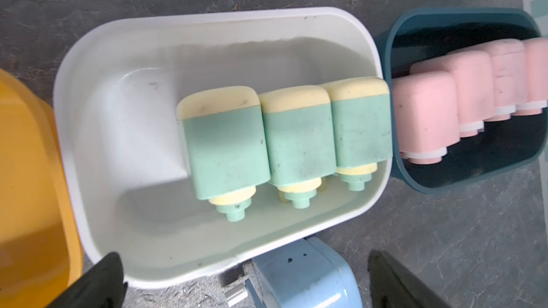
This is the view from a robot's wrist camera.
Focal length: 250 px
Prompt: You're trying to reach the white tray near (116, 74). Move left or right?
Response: left

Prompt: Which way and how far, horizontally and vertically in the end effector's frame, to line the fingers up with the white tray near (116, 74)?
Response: 10 centimeters to the left; 3 centimeters up

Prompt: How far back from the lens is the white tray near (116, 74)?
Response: 20 centimeters

